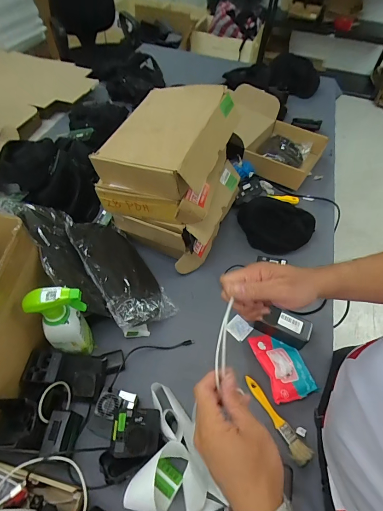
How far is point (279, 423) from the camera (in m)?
0.57
